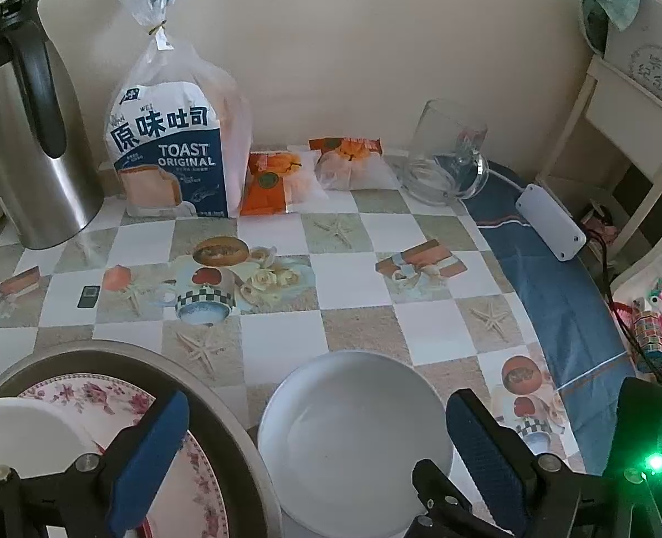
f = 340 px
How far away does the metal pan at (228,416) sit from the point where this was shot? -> 0.166m
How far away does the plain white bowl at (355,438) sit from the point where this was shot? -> 0.201m
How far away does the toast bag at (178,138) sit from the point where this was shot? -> 0.259m
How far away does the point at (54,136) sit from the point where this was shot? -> 0.193m
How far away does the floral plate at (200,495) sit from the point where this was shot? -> 0.144m
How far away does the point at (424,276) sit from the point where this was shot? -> 0.331m
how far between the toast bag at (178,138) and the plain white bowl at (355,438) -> 0.275m
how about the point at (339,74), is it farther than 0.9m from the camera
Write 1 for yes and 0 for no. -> 0
